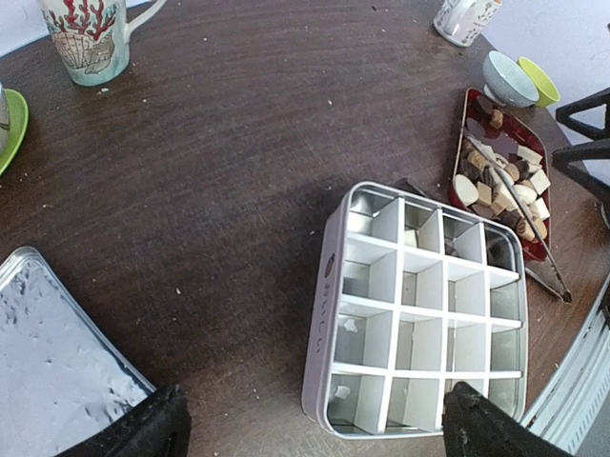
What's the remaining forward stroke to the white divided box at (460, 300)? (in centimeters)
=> 15.8
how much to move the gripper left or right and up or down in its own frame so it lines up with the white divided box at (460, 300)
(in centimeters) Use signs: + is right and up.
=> 13.1, -7.4
